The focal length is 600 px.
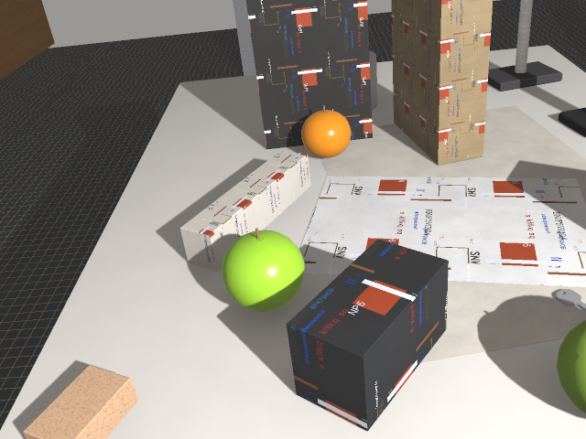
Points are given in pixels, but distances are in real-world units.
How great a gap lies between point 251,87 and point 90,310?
0.642 meters

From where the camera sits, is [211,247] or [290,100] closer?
[211,247]

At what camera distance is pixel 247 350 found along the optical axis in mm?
518

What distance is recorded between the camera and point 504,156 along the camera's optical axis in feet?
2.544

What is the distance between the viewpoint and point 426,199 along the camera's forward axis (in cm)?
70.3

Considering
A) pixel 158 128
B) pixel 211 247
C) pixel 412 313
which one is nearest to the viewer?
pixel 412 313

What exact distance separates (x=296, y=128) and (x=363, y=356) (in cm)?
51.3

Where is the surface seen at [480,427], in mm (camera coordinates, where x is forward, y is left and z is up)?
(426, -132, -147)

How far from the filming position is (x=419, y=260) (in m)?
0.479

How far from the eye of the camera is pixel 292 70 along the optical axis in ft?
2.673

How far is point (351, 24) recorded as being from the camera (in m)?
0.785

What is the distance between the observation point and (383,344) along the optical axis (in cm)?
41.5

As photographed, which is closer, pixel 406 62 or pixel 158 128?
pixel 406 62

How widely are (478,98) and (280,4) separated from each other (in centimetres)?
27.5

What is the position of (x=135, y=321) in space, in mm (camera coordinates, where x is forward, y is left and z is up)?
(568, 149, -96)

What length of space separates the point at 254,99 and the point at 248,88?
6.5 cm

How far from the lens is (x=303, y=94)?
832 millimetres

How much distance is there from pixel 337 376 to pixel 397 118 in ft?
1.786

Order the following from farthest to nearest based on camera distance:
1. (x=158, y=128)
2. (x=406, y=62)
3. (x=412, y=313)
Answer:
(x=158, y=128) > (x=406, y=62) > (x=412, y=313)

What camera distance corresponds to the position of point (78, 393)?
459mm

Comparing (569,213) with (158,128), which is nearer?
(569,213)

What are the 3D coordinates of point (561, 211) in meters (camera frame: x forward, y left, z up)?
(0.651, -0.290, 0.008)

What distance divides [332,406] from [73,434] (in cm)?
18.5
